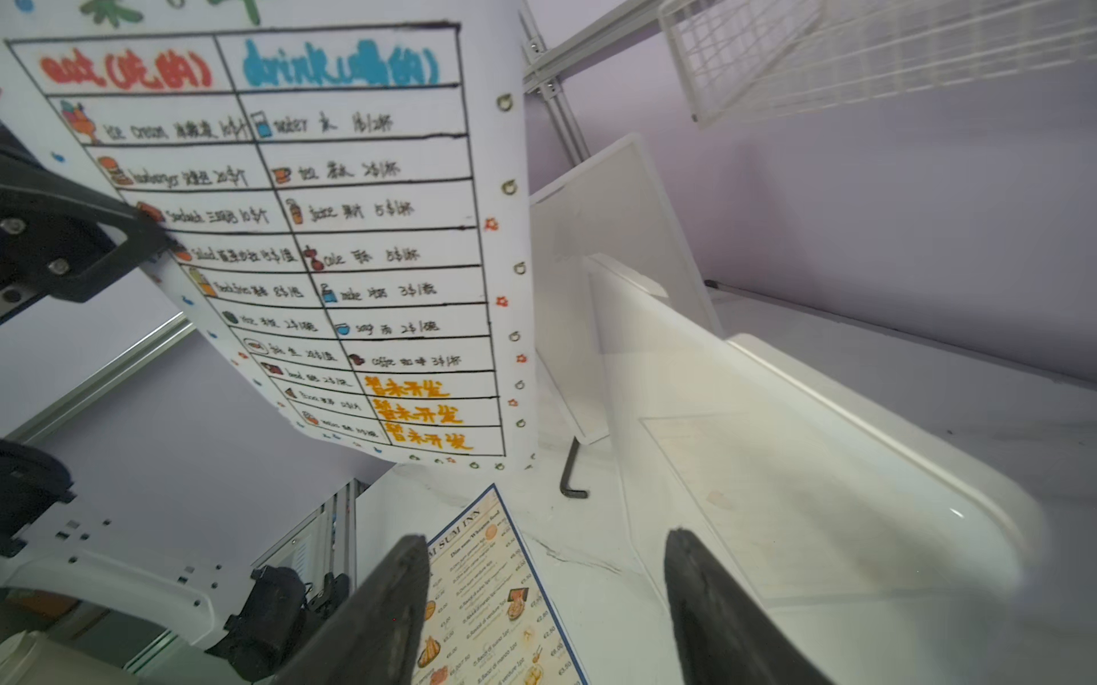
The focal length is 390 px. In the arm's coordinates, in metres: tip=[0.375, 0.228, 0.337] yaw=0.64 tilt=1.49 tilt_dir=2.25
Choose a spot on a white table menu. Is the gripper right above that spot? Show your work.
White table menu: at (332, 237)
Spot straight below the gripper: below the picture
Offset right in the picture ≈ -0.063 m
Offset up in the picture ≈ 0.104 m
Picture right, in the arm's axes = (cos(yaw), sin(yaw)) = (cos(0.64), sin(0.64)) = (0.802, 0.597)
Picture up, in the arm's axes = (-sin(yaw), cos(yaw)) = (-0.597, 0.802)
Move = offset right × picture right + offset up × picture up = -0.063 × (0.802, 0.597) + 0.104 × (-0.597, 0.802) = (-0.113, 0.046) m
New position = tip + move = (0.375, 0.228) + (-0.113, 0.046) = (0.262, 0.274) m
Length of the move = √((-0.113)² + 0.046²) = 0.122 m
Lined up (within 0.02 m)? 0.122 ≥ 0.02, so no
